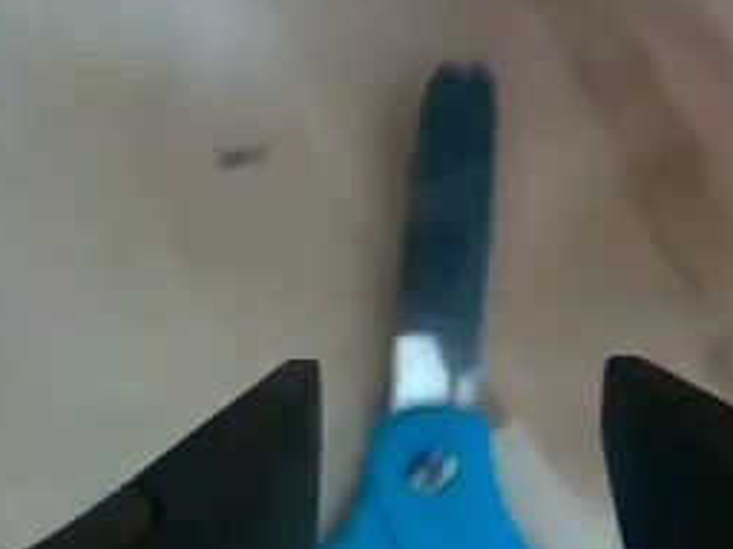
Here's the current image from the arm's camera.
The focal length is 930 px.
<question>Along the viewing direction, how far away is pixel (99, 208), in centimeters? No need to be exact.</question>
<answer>13</answer>
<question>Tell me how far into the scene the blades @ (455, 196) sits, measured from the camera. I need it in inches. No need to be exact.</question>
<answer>5</answer>
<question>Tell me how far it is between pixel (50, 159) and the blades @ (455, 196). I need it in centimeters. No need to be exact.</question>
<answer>5</answer>
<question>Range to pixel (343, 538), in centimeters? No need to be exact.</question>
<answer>14</answer>
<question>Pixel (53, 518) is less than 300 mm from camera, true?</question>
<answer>yes</answer>
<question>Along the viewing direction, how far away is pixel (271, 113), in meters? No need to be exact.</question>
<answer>0.13</answer>
